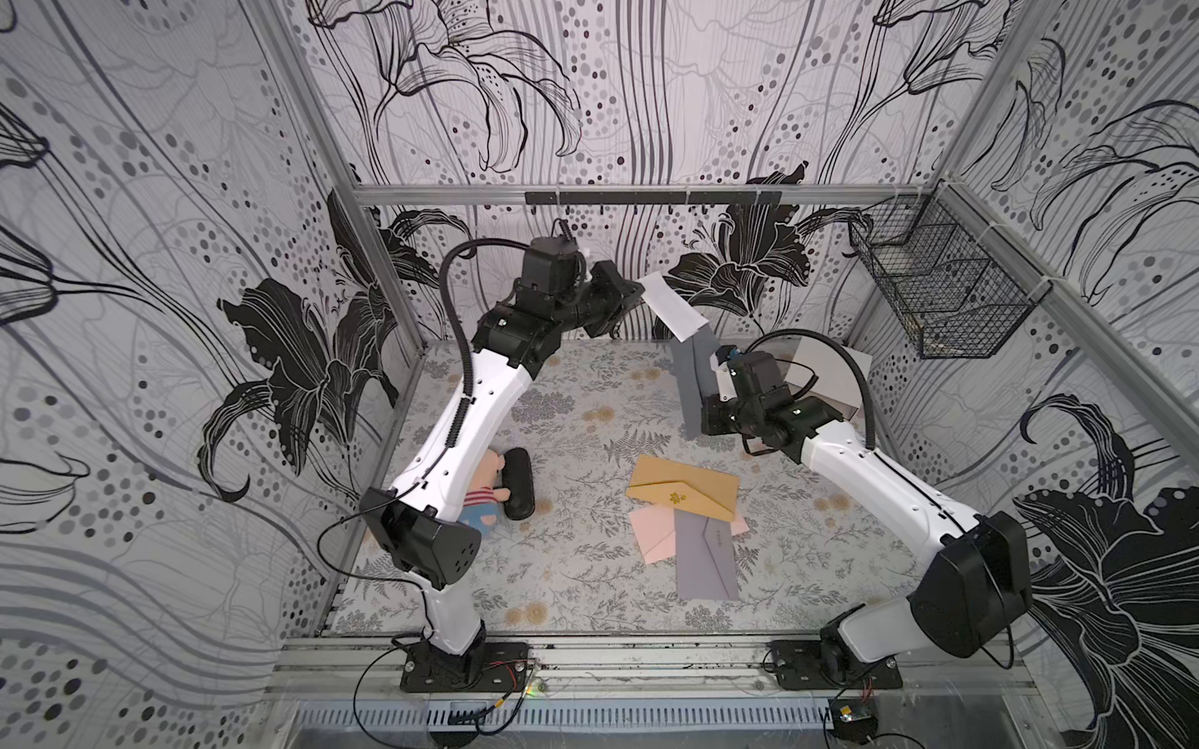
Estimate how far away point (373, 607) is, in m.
0.82
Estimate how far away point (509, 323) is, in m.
0.51
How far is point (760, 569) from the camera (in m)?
0.85
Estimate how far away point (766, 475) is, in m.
0.98
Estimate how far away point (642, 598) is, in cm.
82.5
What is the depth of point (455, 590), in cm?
56.4
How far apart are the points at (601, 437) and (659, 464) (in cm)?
14.6
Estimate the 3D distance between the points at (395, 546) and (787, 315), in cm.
106.6
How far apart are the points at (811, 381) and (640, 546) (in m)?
0.45
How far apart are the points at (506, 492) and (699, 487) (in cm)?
38.6
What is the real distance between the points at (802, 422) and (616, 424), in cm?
53.3
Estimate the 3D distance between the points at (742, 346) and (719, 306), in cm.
13.2
